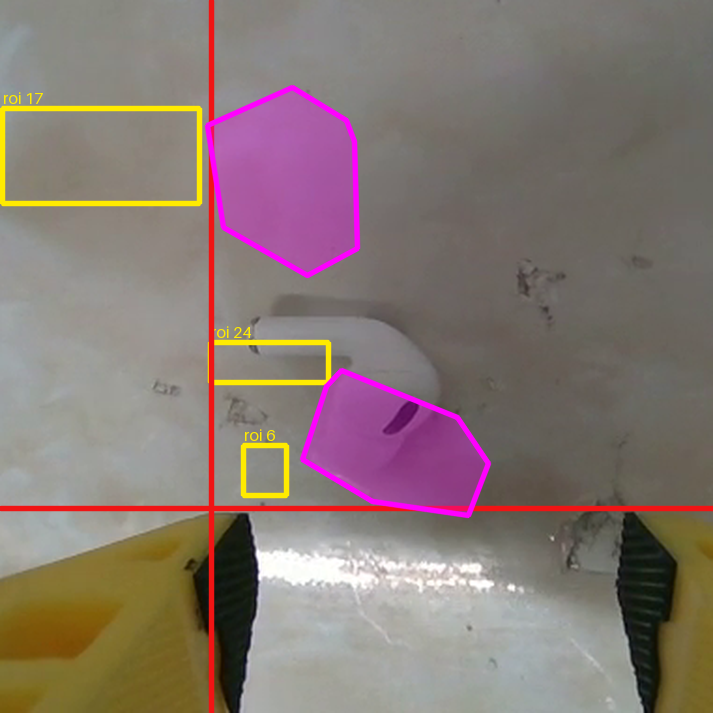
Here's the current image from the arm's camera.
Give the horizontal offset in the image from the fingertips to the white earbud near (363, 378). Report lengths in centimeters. My estimate is 1.2 cm left.
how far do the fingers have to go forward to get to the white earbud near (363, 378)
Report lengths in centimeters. Still 3.3 cm.
